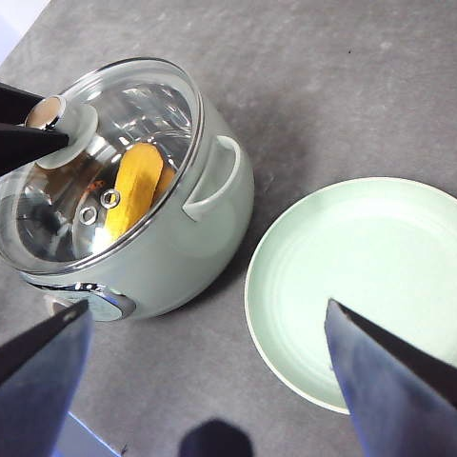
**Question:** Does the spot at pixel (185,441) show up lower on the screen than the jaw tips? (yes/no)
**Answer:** yes

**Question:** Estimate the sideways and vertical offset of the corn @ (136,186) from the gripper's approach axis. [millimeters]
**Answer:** left 73 millimeters, down 46 millimeters

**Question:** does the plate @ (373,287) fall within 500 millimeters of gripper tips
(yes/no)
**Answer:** yes

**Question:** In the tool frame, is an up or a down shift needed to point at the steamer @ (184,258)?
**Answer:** down

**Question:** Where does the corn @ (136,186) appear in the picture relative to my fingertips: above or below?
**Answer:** above

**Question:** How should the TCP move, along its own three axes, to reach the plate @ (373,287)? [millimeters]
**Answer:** right 139 millimeters, down 107 millimeters, forward 206 millimeters

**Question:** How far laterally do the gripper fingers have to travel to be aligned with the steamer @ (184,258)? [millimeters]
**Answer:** left 21 millimeters

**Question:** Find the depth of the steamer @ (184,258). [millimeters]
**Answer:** 374 millimeters

